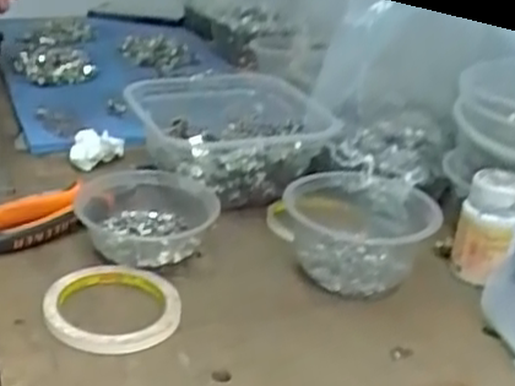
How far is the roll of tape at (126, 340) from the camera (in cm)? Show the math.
Edge pixels: (41, 310), (181, 310)
Physical size ≈ 10.2 cm
Size in the image = 181 - 41 = 140 px
Focal length ≈ 770 px
Distance = focal length × physical size / size in the image = 770 × 10.2 / 140 = 56.1 cm
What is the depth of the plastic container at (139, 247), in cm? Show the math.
Edge pixels: (75, 213), (220, 213)
Physical size ≈ 12.2 cm
Size in the image = 220 - 75 = 145 px
Distance = focal length × physical size / size in the image = 770 × 12.2 / 145 = 64.8 cm
